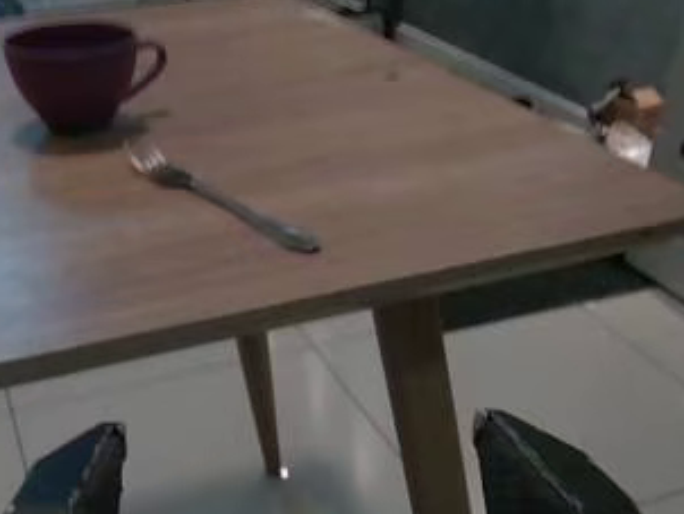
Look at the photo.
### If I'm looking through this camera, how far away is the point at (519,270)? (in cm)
52.3 centimetres

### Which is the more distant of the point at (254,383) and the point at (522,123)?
the point at (254,383)

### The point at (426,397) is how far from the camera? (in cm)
66.1 centimetres

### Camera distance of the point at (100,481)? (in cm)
9.4 centimetres

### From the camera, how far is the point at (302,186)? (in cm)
58.6 centimetres

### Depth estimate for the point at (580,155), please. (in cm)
64.0 centimetres

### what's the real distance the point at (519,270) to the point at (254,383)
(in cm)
77.5 centimetres

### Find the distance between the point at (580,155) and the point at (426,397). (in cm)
19.2 centimetres

